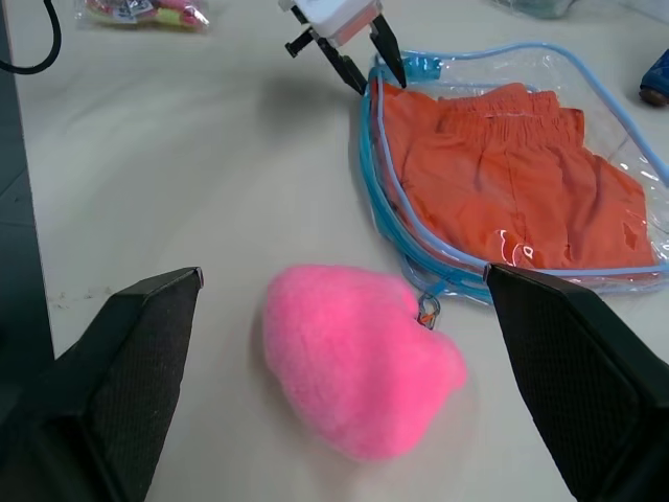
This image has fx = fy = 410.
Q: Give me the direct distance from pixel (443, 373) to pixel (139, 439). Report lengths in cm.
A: 13.0
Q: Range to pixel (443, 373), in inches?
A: 6.6
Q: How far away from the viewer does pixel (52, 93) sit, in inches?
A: 13.2
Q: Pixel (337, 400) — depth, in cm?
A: 15.4
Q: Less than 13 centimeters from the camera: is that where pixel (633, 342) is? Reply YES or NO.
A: YES
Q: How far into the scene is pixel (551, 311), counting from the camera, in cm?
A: 7.3
